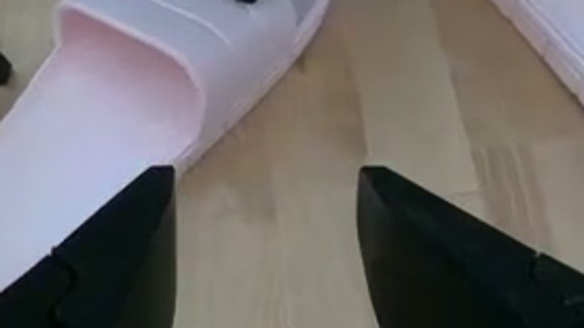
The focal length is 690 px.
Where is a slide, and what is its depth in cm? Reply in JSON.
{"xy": [138, 96], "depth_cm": 33.1}
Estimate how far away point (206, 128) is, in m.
0.314
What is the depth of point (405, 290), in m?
0.085
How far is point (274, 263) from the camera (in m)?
0.307
